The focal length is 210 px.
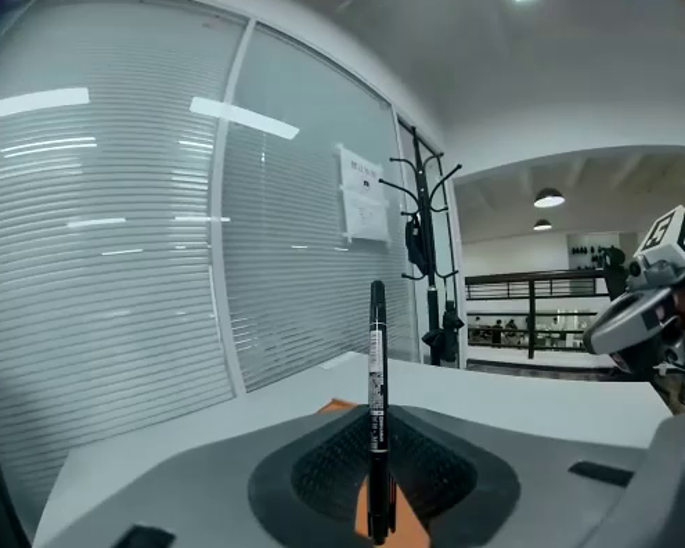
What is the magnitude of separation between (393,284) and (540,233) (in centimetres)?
474.0

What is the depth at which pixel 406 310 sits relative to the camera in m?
1.240

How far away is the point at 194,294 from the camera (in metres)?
0.547

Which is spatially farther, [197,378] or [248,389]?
[248,389]

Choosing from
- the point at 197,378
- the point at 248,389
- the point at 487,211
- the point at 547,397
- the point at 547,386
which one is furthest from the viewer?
the point at 487,211

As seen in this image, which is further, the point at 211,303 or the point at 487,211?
the point at 487,211

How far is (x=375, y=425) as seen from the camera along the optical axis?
0.297 feet

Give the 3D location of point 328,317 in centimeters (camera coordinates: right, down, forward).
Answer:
(-6.0, 17.8, 85.2)

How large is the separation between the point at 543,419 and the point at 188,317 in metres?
0.870

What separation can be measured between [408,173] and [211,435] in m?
1.690

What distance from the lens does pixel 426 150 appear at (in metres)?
1.951

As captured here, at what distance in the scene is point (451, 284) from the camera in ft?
6.686

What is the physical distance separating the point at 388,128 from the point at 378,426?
5.598ft

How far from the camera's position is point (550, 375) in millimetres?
1289

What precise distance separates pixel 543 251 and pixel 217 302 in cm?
559.3

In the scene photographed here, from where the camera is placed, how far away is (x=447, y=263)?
1.993 metres

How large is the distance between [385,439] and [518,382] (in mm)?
529

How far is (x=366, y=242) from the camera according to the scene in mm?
1054

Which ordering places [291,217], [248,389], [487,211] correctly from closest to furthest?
[248,389]
[291,217]
[487,211]

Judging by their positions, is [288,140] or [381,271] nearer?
[288,140]

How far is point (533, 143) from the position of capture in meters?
1.492

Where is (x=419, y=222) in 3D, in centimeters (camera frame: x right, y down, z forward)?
(36.3, -25.7, 95.5)

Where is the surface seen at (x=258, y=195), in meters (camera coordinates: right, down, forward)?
(-0.296, -0.275, 0.716)
